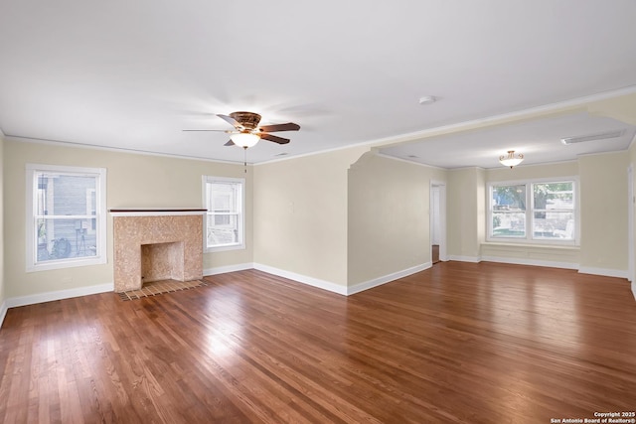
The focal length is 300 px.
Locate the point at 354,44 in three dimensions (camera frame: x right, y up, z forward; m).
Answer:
(0.23, 1.09, 1.95)

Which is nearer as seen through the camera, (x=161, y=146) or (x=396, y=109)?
(x=396, y=109)

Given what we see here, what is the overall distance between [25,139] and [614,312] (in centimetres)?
891

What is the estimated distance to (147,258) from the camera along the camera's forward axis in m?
6.06

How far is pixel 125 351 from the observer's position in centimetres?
317

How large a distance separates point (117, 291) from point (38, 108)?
129 inches

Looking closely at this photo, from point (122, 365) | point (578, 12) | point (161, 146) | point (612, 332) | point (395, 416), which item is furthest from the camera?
point (161, 146)

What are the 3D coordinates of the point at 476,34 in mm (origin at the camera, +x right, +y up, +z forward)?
(965, 1082, 1837)

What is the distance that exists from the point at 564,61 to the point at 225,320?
172 inches

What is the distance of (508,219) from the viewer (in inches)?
324

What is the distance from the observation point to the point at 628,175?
19.0ft

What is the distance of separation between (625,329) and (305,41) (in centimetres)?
483

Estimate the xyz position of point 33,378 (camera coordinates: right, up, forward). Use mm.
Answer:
(-2516, -1476, 2668)

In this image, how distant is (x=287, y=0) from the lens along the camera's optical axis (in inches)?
61.1

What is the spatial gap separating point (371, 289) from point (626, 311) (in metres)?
3.59

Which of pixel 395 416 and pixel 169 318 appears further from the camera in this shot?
pixel 169 318

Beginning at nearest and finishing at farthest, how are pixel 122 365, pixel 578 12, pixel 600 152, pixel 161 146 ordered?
pixel 578 12
pixel 122 365
pixel 161 146
pixel 600 152

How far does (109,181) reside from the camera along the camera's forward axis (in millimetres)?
5316

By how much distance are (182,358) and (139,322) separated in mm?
1359

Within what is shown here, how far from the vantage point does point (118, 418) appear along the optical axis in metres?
2.17

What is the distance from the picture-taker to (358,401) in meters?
2.33

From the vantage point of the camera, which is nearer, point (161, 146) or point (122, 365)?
point (122, 365)

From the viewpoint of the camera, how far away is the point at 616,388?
2463 millimetres
